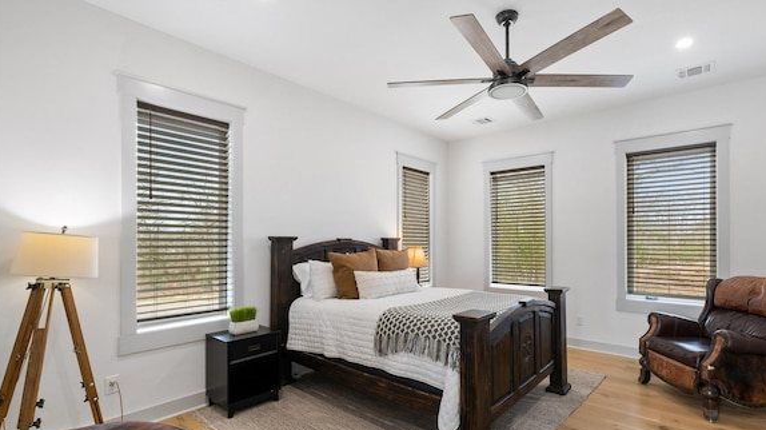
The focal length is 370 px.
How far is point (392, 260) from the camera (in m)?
4.133
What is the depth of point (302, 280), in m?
3.582
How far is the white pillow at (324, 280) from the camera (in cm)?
355.9
